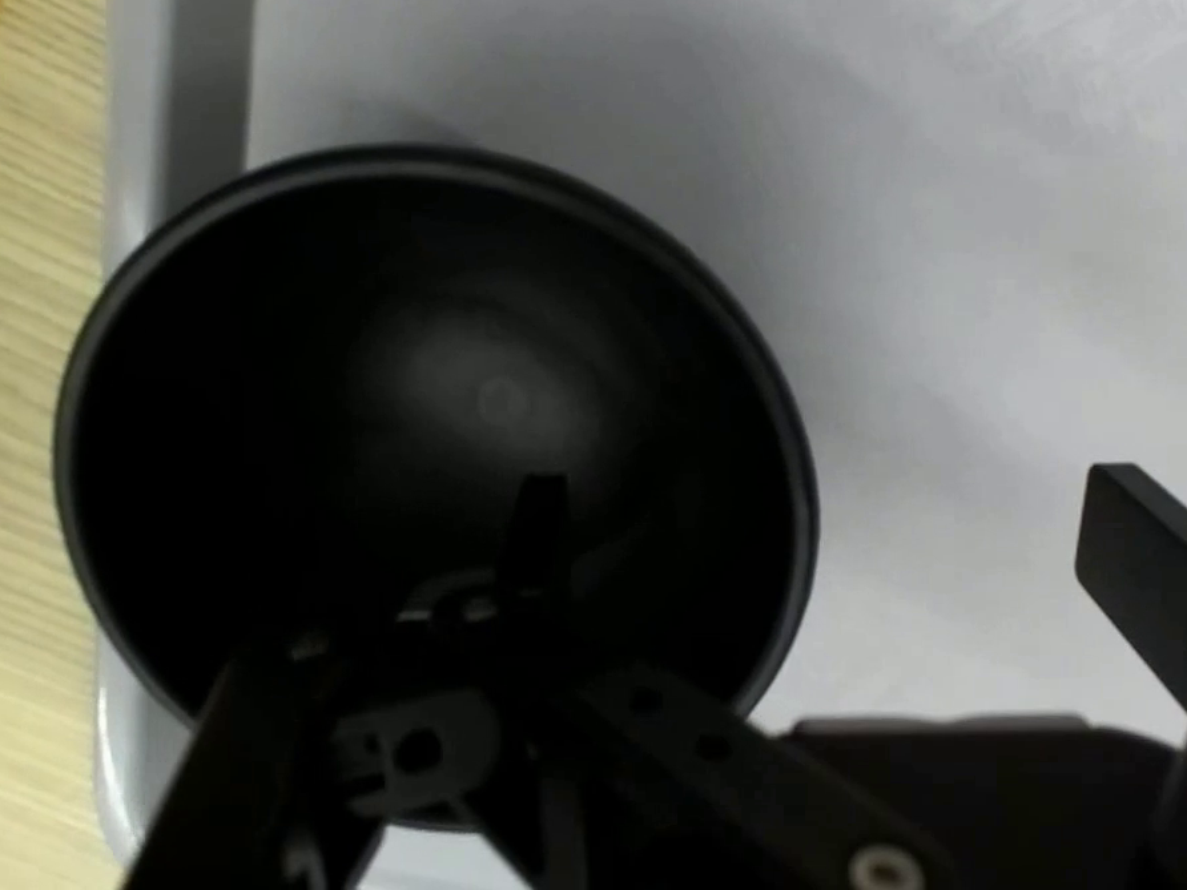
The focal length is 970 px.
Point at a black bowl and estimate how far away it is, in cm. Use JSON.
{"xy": [406, 329], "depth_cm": 19.1}
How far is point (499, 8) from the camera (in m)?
0.18
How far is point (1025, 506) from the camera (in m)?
0.21
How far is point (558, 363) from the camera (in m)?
0.20
